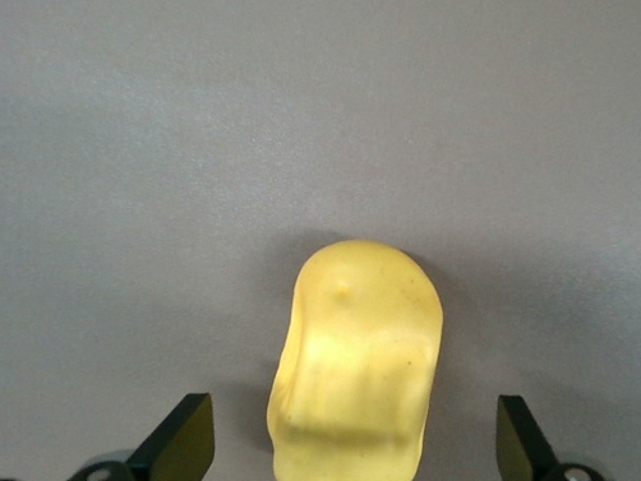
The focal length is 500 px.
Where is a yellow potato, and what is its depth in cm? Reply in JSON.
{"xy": [347, 411], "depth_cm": 14.4}
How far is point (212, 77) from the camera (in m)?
0.18
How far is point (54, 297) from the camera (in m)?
0.18
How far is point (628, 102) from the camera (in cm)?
17.6
